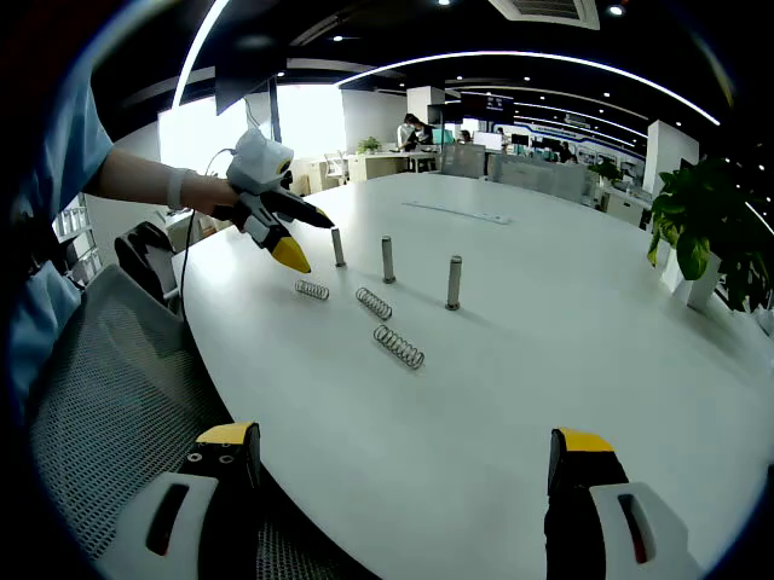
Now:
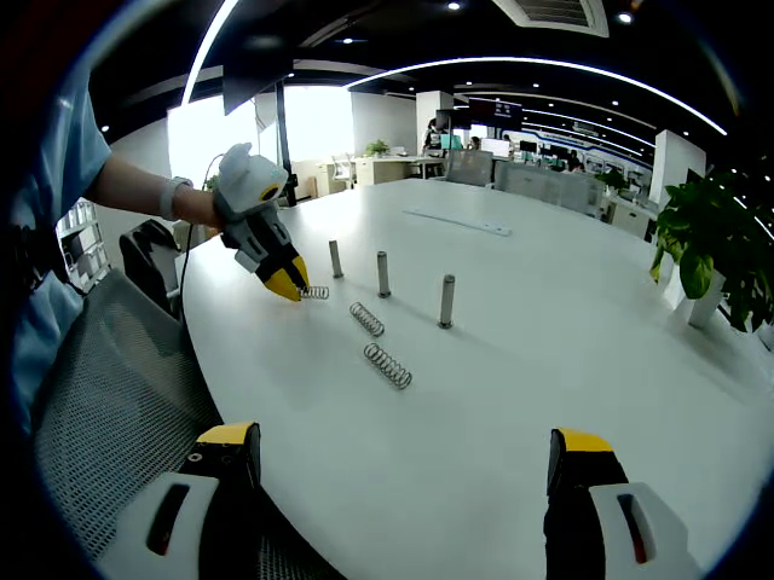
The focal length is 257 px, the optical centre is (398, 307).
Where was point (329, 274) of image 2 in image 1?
[331, 263]
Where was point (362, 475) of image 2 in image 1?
[379, 458]
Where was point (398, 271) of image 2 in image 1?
[400, 259]
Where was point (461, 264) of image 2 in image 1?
[463, 249]
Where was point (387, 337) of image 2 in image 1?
[396, 320]
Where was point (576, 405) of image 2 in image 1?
[586, 380]
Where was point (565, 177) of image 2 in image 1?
[559, 168]
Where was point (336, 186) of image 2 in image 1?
[329, 183]
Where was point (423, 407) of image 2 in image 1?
[437, 386]
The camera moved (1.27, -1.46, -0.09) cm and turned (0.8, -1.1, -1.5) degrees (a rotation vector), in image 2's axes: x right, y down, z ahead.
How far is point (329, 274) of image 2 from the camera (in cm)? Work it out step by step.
Match in image 1: (331, 263)
Lens distortion: small
With the camera's turn undone = (331, 263) rotated by (-0.8, 1.1, 1.5) degrees = (338, 265)
Disparity in x = 338 - 329 = 9 px, too small to triangulate
Depth ~ 37.8 cm
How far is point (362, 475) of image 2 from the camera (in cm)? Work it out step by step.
Match in image 1: (379, 458)
Lens distortion: too large to triangulate
Depth ~ 14.7 cm
